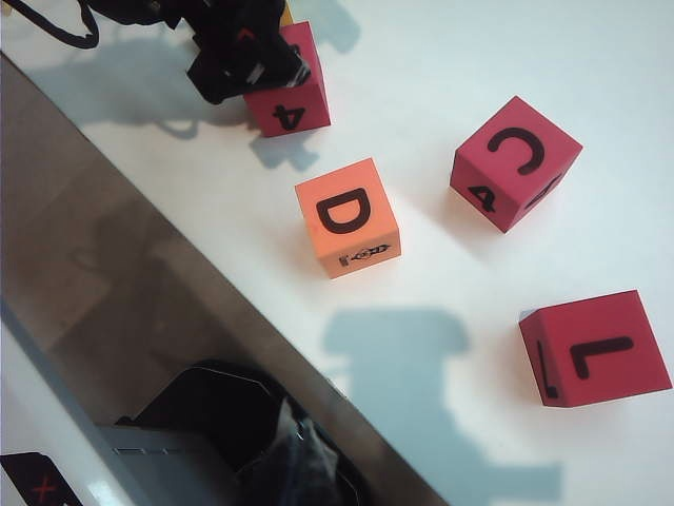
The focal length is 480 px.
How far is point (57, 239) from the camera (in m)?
1.266
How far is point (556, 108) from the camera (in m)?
0.337
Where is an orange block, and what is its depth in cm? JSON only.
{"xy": [352, 227], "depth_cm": 27.9}
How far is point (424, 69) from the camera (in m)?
0.361
